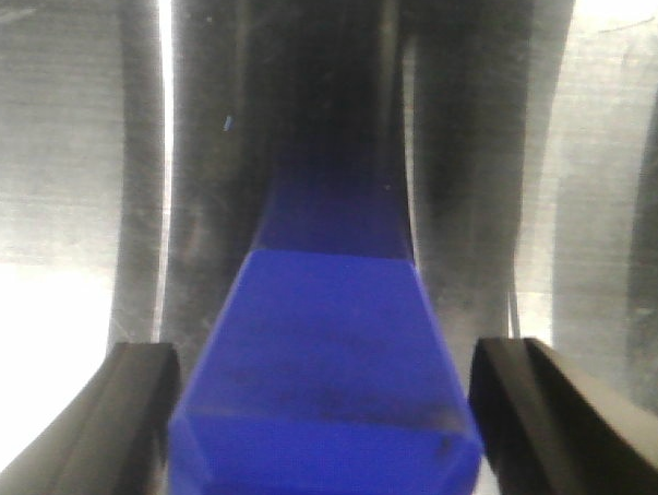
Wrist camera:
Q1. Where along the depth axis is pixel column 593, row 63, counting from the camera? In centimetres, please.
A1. Looks like 12.4 centimetres.

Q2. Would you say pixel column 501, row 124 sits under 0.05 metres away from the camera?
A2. No

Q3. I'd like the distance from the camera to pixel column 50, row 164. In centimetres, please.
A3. 13.6 centimetres from the camera.

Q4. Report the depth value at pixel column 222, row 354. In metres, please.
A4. Looks like 0.090 metres.

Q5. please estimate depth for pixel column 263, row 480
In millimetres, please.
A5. It's 76 millimetres away.

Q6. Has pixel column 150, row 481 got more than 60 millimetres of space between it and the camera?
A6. Yes

